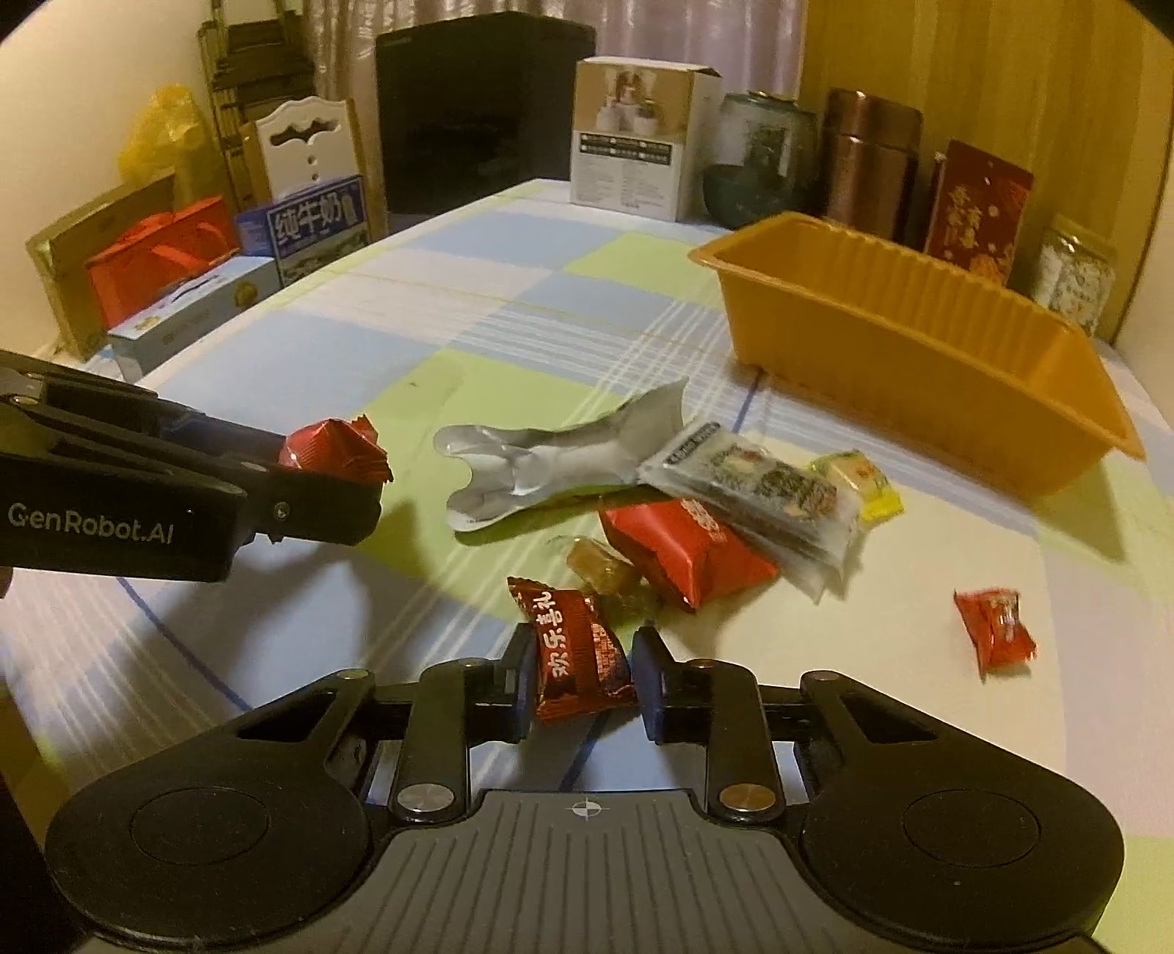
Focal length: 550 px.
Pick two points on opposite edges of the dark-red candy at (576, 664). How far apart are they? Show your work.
Actual size ≈ 3.6 cm
Edge pixels: (560, 589), (587, 714)
Size in pixels = √((587 − 560)² + (714 − 589)²) = 128 px
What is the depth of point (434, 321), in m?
0.338
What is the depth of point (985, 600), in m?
0.168
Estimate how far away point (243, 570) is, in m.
0.184
